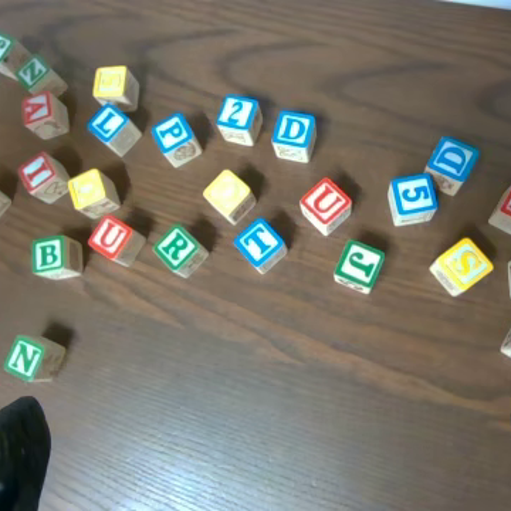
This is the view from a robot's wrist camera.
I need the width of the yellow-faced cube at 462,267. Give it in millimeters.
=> 36 mm
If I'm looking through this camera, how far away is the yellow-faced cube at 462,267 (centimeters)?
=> 33 cm
